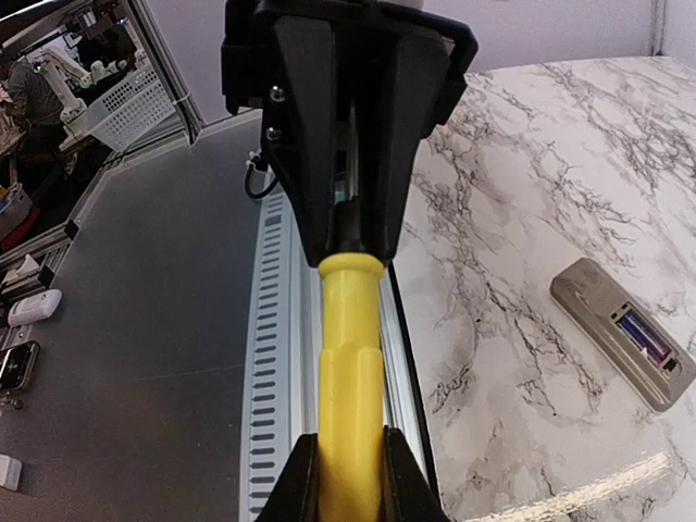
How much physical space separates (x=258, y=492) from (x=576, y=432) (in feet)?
0.702

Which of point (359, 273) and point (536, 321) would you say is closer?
point (359, 273)

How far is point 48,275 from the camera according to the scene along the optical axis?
46.4 cm

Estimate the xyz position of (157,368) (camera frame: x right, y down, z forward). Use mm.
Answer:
(-170, 102, 311)

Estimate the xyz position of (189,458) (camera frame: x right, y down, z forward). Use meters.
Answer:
(-0.115, 0.153, 0.245)

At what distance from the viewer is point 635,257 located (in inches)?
10.04

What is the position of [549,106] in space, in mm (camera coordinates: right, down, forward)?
(292, -212, 437)

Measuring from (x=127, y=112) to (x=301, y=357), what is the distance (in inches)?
29.17

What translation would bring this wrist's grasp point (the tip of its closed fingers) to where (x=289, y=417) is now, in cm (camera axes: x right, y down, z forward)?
(-3.8, 6.2, 15.8)

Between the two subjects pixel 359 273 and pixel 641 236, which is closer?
pixel 359 273

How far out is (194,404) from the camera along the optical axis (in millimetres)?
277

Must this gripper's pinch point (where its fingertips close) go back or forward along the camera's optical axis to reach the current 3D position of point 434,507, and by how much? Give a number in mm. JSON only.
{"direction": "back", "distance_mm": 35}

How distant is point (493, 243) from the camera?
0.310 metres

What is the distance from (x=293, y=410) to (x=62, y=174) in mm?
3703

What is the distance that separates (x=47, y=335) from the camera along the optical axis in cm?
38.8

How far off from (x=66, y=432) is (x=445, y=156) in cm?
50.9

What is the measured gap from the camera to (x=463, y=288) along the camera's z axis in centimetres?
28.7

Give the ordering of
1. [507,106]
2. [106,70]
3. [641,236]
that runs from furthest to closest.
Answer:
[106,70], [507,106], [641,236]

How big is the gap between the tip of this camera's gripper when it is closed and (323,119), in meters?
0.092

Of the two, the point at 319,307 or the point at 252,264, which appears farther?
the point at 252,264

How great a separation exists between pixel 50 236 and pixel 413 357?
2.093ft

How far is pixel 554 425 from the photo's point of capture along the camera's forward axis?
0.197 m

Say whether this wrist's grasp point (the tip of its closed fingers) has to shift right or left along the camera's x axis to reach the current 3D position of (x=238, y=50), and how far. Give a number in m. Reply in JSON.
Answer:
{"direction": "left", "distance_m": 0.041}

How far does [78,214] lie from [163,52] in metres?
0.343

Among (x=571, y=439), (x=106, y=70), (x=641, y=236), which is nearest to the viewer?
(x=571, y=439)

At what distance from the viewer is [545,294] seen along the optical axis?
0.861 ft

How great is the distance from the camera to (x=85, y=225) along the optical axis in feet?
1.825
